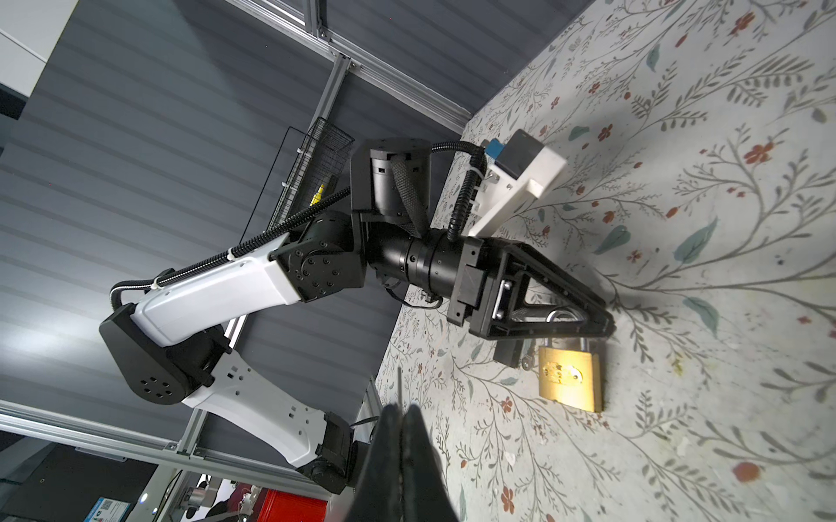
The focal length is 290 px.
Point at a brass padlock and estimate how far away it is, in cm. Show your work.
Position in the image: (569, 377)
Opposite edges: (538, 375), (601, 383)
Span in the image = √((601 - 538)² + (383 - 375)²) = 64 px
True span ≈ 5.0 cm
Distance = focal length × true span / span in the image = 290 × 5.0 / 64 = 22.7 cm
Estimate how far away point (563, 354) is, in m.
0.24
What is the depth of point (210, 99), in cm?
71.4
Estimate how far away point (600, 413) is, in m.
0.21
